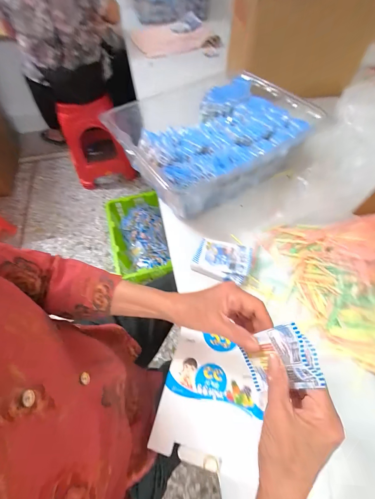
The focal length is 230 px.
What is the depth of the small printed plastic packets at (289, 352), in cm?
26.5
